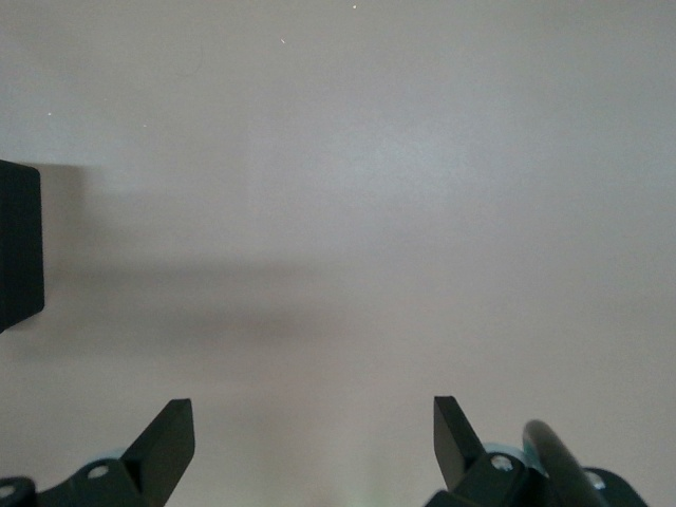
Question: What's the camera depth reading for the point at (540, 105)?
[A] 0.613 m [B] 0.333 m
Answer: A

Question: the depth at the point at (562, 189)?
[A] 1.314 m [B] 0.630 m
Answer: B

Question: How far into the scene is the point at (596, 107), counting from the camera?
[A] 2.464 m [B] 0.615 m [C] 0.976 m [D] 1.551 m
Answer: B

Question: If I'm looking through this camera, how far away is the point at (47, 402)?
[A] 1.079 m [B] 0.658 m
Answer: B

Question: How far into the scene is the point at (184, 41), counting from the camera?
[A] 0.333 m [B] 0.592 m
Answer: B

